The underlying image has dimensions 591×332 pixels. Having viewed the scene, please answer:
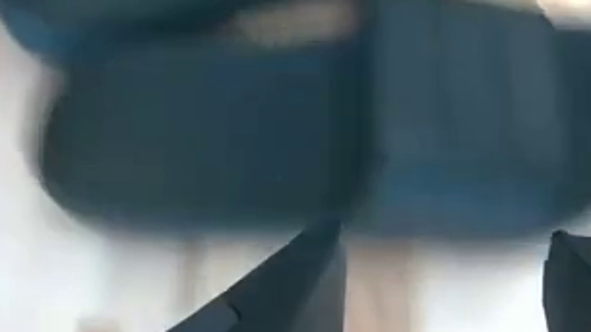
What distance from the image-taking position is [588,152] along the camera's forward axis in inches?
9.72

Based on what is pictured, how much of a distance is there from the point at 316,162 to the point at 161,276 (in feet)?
0.272

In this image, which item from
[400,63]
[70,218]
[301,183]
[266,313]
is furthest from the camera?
[70,218]

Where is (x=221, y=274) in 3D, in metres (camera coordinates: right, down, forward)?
(-0.030, 0.046, 0.276)

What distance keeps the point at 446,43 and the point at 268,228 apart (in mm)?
100

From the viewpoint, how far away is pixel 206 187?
25.9cm

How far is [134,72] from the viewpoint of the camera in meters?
0.280

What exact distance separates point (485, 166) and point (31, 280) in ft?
0.638

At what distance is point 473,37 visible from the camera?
0.235m

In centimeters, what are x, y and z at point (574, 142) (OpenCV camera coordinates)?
(11.5, -0.9, 24.7)

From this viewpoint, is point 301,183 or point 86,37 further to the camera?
point 86,37

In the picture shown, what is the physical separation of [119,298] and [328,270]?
21.0cm

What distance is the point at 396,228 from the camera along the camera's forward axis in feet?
0.797

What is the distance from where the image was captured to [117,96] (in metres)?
0.275

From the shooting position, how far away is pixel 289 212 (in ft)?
0.828

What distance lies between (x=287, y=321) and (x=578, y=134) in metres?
0.217

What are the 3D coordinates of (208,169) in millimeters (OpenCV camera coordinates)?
(-34, 1, 262)

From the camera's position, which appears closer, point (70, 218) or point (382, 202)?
point (382, 202)

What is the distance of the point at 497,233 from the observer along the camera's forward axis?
24.2 cm

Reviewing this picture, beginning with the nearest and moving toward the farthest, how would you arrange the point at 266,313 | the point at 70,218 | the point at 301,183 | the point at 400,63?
1. the point at 266,313
2. the point at 400,63
3. the point at 301,183
4. the point at 70,218

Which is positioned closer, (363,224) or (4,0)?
(363,224)

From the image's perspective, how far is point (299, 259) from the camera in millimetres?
88

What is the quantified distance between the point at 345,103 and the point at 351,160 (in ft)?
0.083
